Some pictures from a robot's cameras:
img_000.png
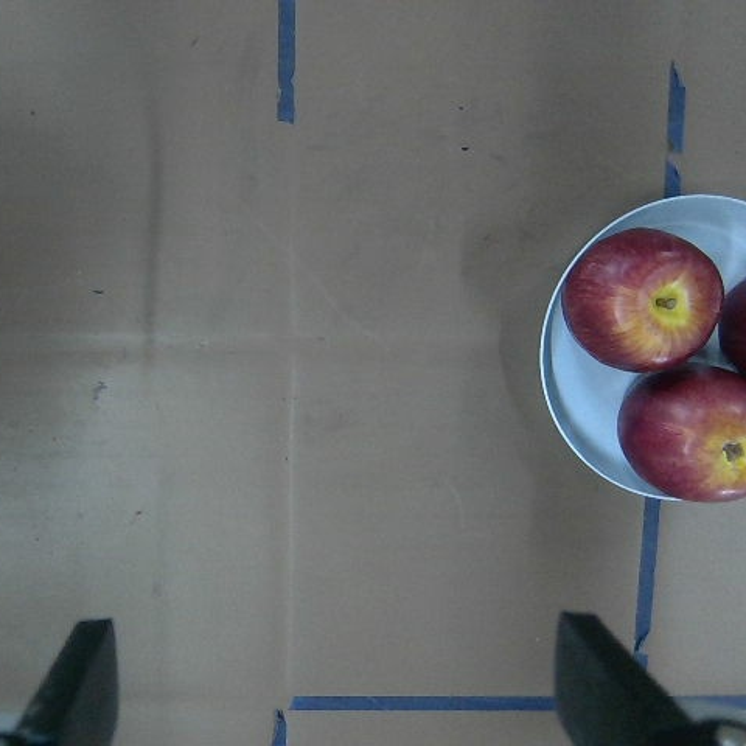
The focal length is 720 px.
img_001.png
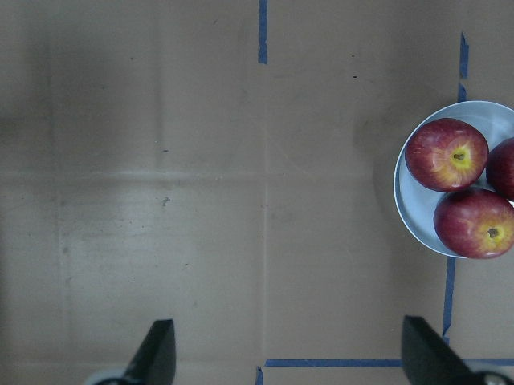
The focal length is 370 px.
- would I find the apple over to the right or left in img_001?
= right
